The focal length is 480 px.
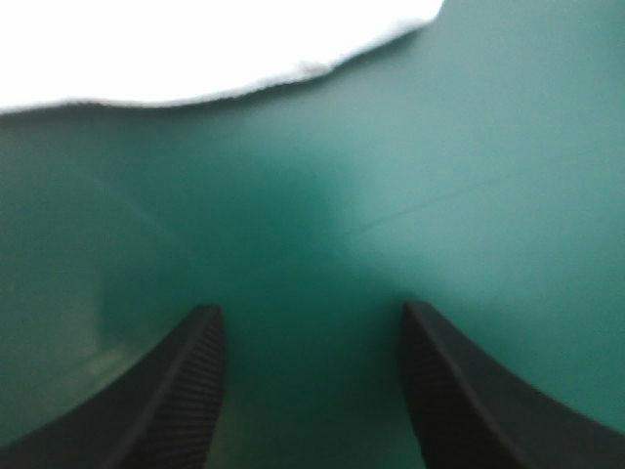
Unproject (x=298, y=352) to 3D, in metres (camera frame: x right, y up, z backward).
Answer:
(-0.003, -0.036, -0.123)

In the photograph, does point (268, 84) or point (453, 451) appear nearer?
point (453, 451)

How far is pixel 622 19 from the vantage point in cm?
11.8

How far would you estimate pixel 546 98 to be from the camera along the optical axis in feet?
0.391

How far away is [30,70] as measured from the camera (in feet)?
0.379

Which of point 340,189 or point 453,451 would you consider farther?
point 340,189

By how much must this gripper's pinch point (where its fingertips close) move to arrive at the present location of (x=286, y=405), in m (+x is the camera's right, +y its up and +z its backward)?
(-0.007, -0.018, -0.003)

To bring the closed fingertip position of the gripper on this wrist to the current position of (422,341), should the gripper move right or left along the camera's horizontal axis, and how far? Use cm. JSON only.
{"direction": "right", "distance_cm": 2.2}

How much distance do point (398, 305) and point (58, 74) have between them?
0.100 m

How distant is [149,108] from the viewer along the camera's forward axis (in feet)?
0.391

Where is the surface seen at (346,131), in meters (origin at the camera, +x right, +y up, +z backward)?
(0.009, 0.020, -0.120)

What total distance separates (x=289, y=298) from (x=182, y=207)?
3.5cm

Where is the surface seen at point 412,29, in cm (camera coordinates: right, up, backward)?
(2.5, 4.3, -11.6)

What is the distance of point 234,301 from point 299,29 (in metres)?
0.068

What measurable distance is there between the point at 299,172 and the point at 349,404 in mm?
60

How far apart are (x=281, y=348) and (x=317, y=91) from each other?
0.214 feet

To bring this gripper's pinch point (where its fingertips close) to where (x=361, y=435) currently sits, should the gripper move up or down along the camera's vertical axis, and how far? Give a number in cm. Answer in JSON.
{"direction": "down", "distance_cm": 2.6}

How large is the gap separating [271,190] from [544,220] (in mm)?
68

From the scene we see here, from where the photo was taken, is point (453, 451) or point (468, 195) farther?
point (468, 195)

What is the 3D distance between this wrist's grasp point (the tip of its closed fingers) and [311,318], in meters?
0.005

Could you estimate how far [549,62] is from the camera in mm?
119

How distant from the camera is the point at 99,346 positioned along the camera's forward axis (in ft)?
0.401

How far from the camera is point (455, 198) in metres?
0.120

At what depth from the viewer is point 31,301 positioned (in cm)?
12.2

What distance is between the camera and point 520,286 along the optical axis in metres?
0.122
